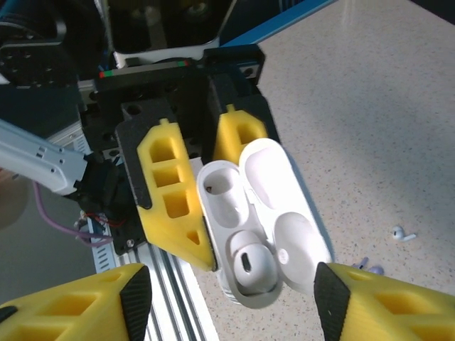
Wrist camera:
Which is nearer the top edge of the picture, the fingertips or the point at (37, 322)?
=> the fingertips
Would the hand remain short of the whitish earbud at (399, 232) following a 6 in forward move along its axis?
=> yes
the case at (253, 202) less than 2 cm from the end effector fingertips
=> no
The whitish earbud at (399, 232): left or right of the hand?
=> right
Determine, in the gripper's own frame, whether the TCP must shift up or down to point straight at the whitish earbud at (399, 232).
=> down
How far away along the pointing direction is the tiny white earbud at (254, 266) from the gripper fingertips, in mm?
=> 6
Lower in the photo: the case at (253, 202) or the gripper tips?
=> the gripper tips
